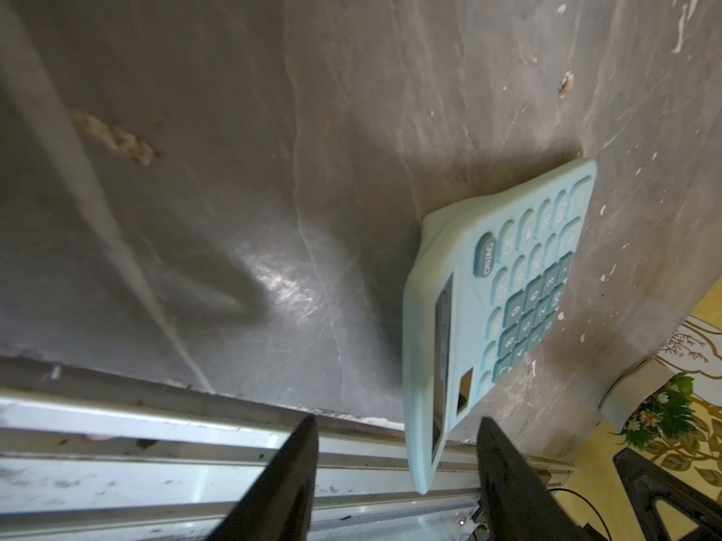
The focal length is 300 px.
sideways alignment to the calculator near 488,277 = Right 4 cm
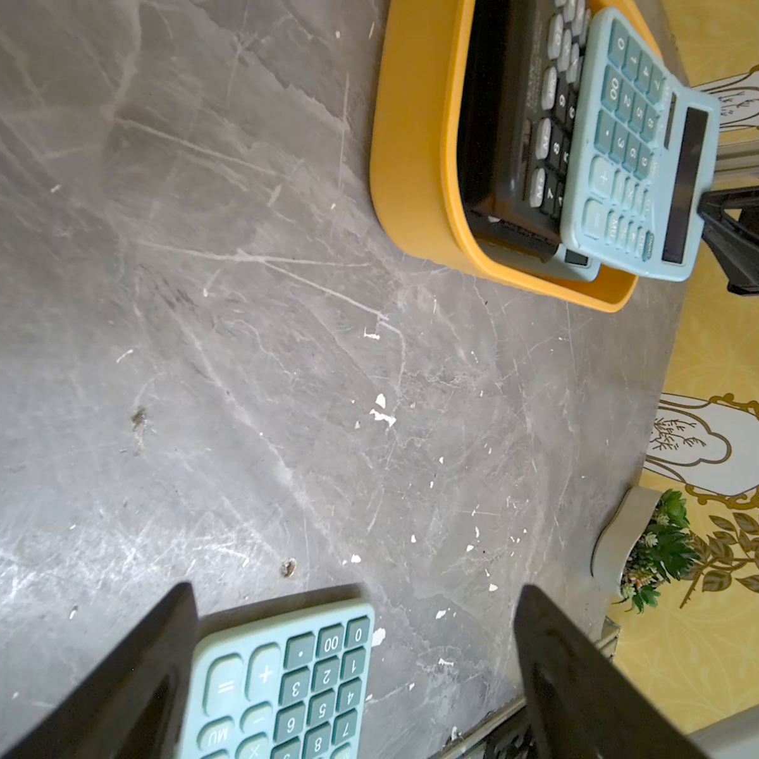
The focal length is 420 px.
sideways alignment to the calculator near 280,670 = Left 4 cm
